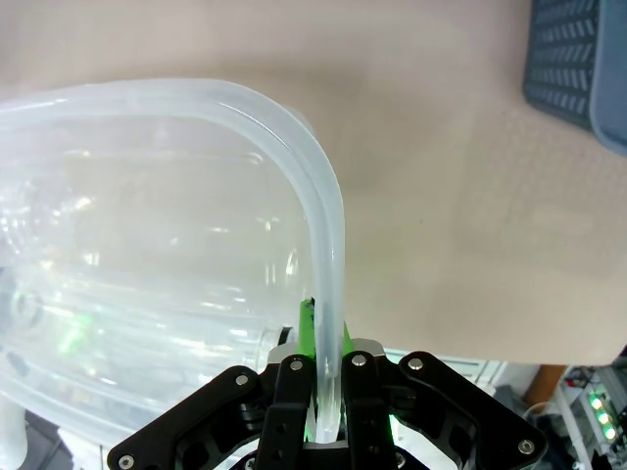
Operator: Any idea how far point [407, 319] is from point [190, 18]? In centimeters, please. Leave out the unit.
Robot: 36.6
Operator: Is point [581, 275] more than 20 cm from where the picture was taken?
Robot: Yes
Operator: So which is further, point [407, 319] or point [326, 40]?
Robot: point [407, 319]
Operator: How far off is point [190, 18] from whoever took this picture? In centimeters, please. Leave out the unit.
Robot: 25.6
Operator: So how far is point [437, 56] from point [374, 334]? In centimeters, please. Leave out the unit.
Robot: 28.5
